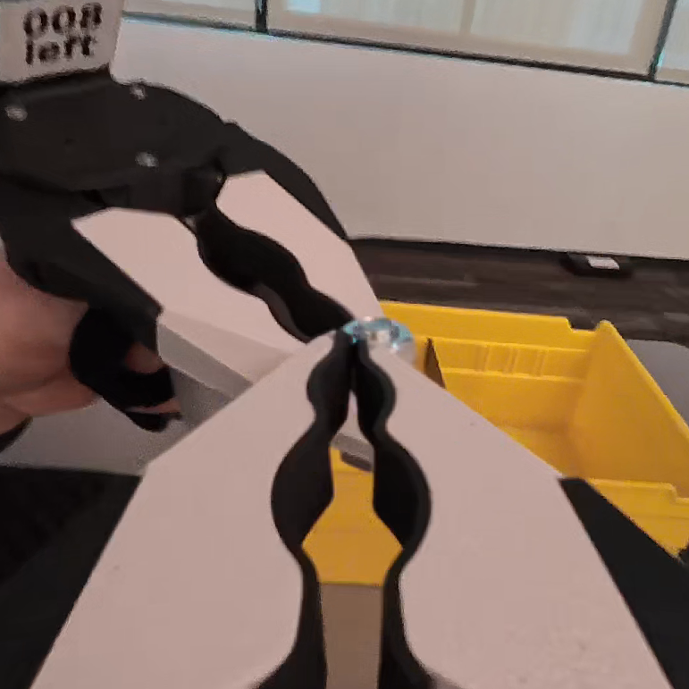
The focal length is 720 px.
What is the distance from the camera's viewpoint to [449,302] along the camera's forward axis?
265.1 centimetres

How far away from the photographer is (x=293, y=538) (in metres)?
0.10

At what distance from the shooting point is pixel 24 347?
0.25 metres

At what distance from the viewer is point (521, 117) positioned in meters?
2.91

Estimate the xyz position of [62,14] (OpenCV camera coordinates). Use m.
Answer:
(-0.080, -0.093, 0.216)

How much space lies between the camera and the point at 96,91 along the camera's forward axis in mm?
238

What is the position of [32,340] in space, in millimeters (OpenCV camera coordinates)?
(-106, 0, 248)

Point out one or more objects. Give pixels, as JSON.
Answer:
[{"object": "nut", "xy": [376, 333]}]

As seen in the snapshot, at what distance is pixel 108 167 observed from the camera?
0.21 m

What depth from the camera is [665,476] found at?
45.3 centimetres

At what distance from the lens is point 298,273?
0.656 feet
